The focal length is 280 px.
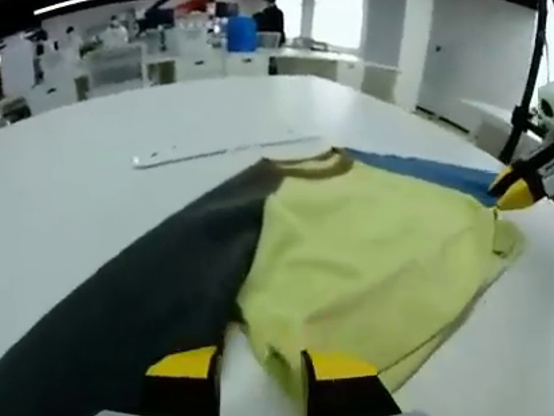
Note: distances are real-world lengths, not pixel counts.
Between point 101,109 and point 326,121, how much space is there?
0.538 meters

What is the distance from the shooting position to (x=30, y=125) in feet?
1.718

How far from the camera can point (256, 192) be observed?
11.63 inches

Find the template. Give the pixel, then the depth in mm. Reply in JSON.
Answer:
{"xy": [205, 153], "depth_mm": 379}

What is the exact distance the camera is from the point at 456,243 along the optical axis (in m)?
0.244

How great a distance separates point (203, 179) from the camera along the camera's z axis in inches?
12.63

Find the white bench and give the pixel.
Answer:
[7,223]

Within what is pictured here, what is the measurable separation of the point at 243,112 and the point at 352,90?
506 mm

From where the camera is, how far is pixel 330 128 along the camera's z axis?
1.678ft

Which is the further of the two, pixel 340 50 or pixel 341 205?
pixel 340 50

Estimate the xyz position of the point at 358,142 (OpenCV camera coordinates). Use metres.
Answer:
(0.140, -0.112, 0.466)

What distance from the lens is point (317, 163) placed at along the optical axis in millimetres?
369

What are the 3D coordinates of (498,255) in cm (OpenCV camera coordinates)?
(24.7, 4.7, 24.1)

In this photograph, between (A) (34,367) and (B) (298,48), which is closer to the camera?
(A) (34,367)

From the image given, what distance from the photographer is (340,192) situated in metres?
0.310

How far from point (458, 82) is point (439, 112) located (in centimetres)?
66.4

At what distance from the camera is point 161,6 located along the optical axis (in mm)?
4582

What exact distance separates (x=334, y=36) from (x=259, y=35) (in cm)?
227.9

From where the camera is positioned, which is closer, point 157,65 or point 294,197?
point 294,197
